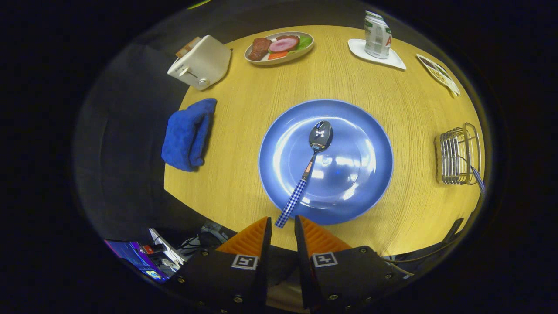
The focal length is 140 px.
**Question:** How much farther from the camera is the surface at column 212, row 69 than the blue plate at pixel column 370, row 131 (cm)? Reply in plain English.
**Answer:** The distance from the camera to the surface at column 212, row 69 exceeds that to the blue plate at pixel column 370, row 131 by 10.4 centimeters.

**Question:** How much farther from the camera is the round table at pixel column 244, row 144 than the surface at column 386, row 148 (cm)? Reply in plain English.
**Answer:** The distance from the camera to the round table at pixel column 244, row 144 exceeds that to the surface at column 386, row 148 by 11.6 centimeters.

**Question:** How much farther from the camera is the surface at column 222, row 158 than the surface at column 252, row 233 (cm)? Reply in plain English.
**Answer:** The distance from the camera to the surface at column 222, row 158 exceeds that to the surface at column 252, row 233 by 19.6 centimeters.

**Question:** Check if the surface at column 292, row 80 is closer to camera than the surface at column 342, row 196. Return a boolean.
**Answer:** false

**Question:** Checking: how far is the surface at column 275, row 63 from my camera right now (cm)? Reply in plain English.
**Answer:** Along the camera's viewing axis, the surface at column 275, row 63 is 26.8 centimeters out.

